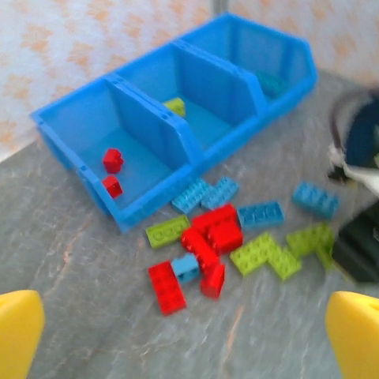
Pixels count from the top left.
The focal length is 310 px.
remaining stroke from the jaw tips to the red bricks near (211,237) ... 29 centimeters.
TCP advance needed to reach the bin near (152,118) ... 42 centimeters.
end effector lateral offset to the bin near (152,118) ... 5 centimeters to the left.
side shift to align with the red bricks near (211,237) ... 4 centimeters to the right.
